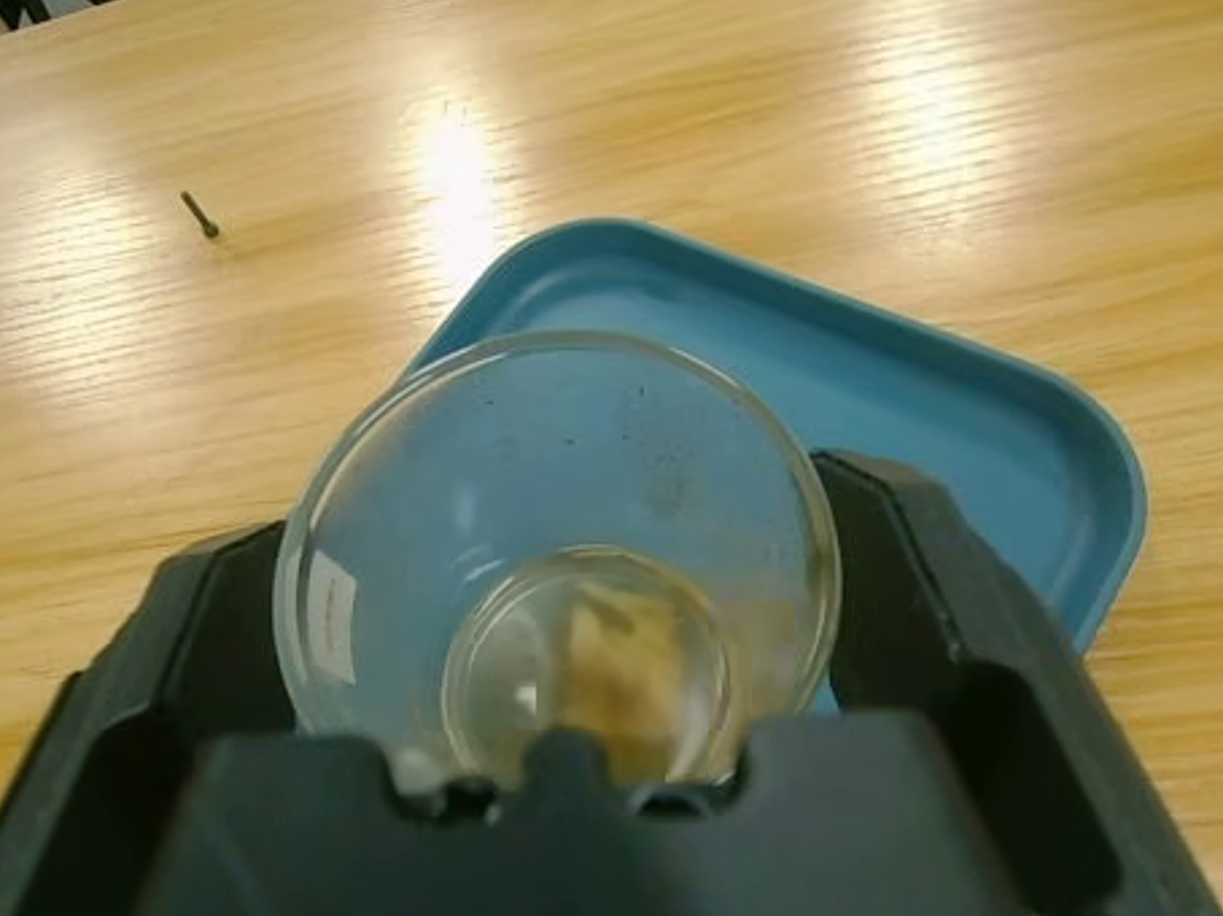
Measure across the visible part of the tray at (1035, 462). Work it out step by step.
True size ≈ 17.0 cm
Opposite edges: (491, 269), (1140, 541)
Size in pixels = sqrt((1140 - 491)^2 + (541 - 269)^2) = 704 px
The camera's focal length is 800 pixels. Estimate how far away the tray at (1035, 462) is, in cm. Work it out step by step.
Distance from the camera = focal length * true size / size in pixels = 800 * 17.0 / 704 = 19.3 cm
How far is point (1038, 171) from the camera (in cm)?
21.5
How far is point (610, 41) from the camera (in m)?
0.268
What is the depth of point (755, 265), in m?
0.207
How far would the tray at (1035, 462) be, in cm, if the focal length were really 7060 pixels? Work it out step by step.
Distance from the camera = focal length * true size / size in pixels = 7060 * 17.0 / 704 = 170.5 cm
